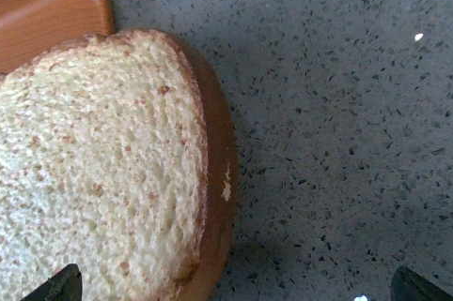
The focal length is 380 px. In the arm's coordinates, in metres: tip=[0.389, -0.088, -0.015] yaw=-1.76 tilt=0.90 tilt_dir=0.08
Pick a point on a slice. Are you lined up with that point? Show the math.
Slice: pixel (94, 159)
Going straight down, the gripper lands at: (263, 289)
Error right in the picture ~ -0.053 m
Error up in the picture ~ 0.044 m
Picture right, in the arm's axes = (cos(yaw), sin(yaw)) = (cos(-1.76), sin(-1.76)) = (-0.188, -0.982)
Picture up, in the arm's axes = (-sin(yaw), cos(yaw)) = (0.982, -0.188)
Move = error right * picture right + error up * picture up = -0.053 * (-0.188, -0.982) + 0.044 * (0.982, -0.188) = (0.053, 0.044) m
Target = tip + move = (0.389, -0.088) + (0.053, 0.044) = (0.442, -0.044) m
Distance to move = sqrt(0.053**2 + 0.044**2) = 0.069 m
Lined up (within 0.02 m)? 0.069 >= 0.02, so no
